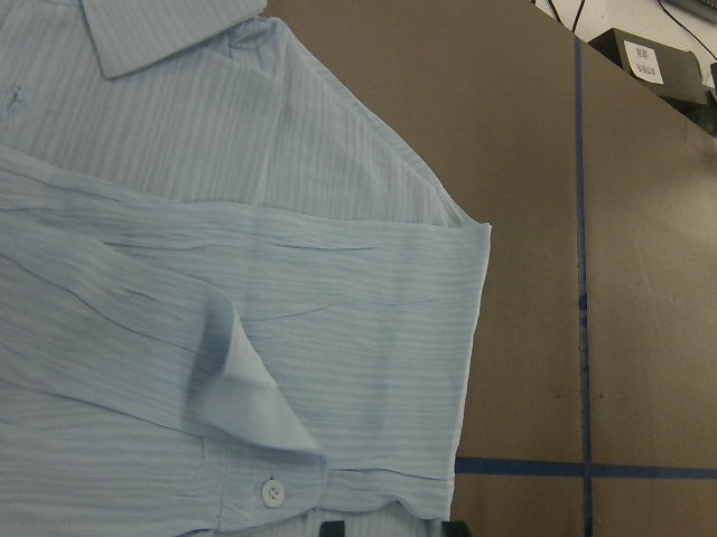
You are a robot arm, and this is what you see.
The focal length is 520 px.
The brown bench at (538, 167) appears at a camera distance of 43.5 centimetres.
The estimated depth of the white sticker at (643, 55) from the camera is 67.2 centimetres.
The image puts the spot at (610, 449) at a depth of 41.7 centimetres.
